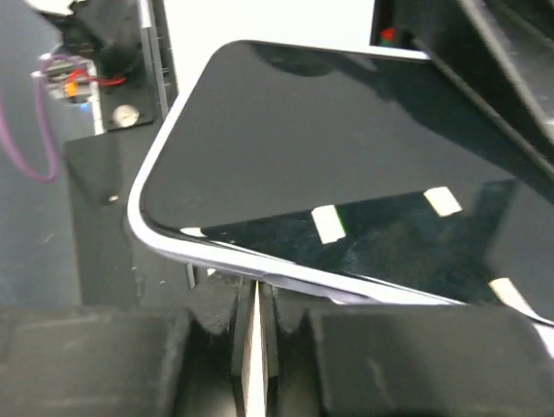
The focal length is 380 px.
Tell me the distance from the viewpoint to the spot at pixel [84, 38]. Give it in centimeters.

38.1

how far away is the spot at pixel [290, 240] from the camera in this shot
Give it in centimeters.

9.0

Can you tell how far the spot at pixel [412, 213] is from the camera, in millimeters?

90

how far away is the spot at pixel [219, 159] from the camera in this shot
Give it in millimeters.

103

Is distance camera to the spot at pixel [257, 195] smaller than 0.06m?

no

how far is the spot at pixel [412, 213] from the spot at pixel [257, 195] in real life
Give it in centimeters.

3.7

